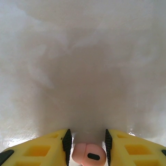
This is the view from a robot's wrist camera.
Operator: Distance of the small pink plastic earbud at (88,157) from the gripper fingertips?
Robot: Looks like 1.3 centimetres.
